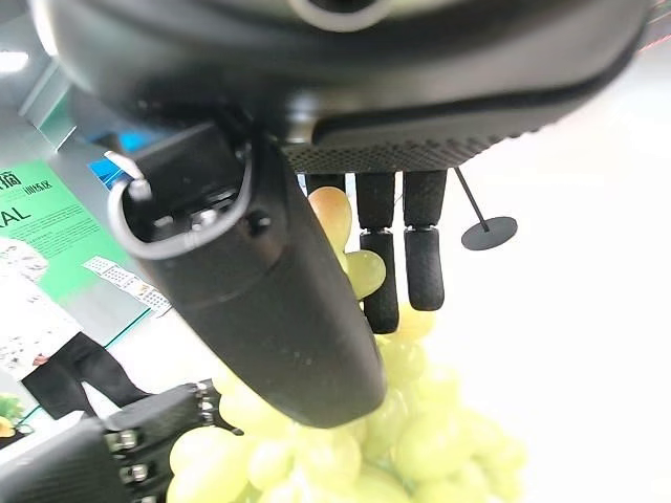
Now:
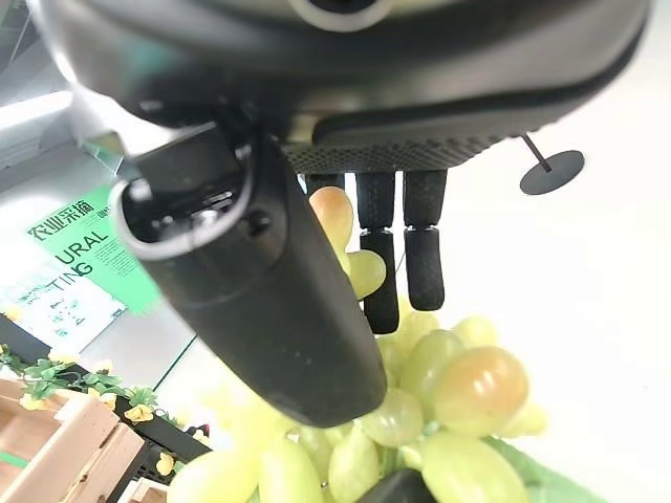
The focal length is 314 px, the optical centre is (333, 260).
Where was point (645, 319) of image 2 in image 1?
[553, 379]
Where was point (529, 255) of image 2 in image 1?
[462, 305]
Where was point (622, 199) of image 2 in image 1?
[544, 267]
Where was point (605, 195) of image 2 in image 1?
[531, 261]
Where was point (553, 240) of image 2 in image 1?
[483, 294]
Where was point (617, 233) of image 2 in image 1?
[537, 296]
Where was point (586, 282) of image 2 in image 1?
[507, 338]
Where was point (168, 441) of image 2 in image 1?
hidden
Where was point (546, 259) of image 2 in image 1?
[475, 311]
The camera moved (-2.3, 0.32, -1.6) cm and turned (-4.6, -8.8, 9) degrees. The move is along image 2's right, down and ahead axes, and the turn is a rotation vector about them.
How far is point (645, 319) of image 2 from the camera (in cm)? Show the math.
In image 1: (553, 379)
Lens distortion: small
With the camera's turn undone = (553, 379) rotated by (4.6, 8.8, -9) degrees = (644, 322)
Shift in y = 322 - 319 = 3 px, too small to triangulate
Depth by eye ≈ 72.5 cm
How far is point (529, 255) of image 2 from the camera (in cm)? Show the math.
In image 1: (462, 305)
Lens distortion: small
With the camera's turn undone = (462, 305) rotated by (4.6, 8.8, -9) degrees = (526, 256)
Shift in x = 526 - 529 = -3 px, too small to triangulate
Depth by eye ≈ 111.5 cm
